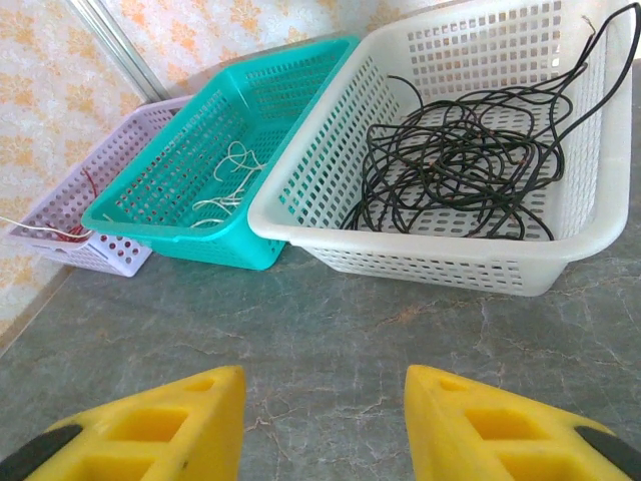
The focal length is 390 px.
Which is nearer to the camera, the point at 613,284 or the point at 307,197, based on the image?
the point at 613,284

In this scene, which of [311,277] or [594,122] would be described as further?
[311,277]

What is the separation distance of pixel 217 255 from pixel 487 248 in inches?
11.45

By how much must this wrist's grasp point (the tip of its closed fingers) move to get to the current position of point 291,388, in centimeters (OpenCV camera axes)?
(-2.8, 9.3, 23.7)

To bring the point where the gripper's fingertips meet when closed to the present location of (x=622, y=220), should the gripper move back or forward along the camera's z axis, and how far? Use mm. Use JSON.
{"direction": "forward", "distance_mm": 106}

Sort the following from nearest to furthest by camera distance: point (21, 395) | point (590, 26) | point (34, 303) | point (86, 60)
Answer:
point (590, 26), point (21, 395), point (34, 303), point (86, 60)

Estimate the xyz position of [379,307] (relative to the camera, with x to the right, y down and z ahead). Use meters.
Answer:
(0.049, 0.062, 0.350)

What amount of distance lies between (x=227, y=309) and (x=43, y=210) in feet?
1.43

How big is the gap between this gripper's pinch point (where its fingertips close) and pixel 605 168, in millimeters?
225

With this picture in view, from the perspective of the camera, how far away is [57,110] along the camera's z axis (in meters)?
0.66

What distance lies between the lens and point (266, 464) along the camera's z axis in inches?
11.69

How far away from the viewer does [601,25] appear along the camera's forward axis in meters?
0.35

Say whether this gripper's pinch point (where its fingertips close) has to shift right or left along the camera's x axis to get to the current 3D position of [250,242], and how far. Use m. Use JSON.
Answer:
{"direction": "left", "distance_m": 0.072}

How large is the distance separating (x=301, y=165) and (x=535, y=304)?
234 millimetres

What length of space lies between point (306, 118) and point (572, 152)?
24.8cm

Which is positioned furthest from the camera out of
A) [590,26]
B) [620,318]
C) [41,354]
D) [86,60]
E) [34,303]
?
[86,60]

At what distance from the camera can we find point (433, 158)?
1.437 feet

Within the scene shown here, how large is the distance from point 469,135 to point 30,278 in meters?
0.70

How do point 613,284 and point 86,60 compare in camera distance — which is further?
point 86,60

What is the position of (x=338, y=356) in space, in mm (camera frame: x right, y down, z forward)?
(12, 101, 334)

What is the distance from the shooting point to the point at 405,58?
49.3 cm

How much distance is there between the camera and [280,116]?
64.5 centimetres

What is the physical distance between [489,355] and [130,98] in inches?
30.52

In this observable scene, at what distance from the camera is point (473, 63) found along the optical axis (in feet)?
1.53

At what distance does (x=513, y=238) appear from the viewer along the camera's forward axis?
0.33 m

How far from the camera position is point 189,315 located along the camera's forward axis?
1.441 ft

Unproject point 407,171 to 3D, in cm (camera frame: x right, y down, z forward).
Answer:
(8.7, -6.9, 41.4)
